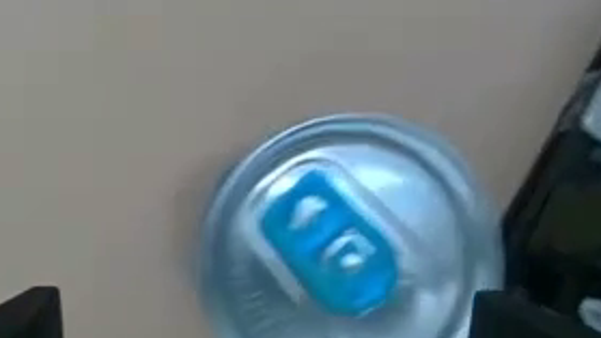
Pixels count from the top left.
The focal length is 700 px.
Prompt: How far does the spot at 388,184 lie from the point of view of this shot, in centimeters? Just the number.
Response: 23.7

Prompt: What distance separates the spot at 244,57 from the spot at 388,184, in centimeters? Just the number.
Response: 6.9

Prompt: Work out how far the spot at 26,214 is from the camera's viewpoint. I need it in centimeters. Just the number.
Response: 23.4

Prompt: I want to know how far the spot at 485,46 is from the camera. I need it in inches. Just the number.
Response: 10.6

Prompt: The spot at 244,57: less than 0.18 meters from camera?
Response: No.

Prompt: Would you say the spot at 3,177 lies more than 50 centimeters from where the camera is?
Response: No.

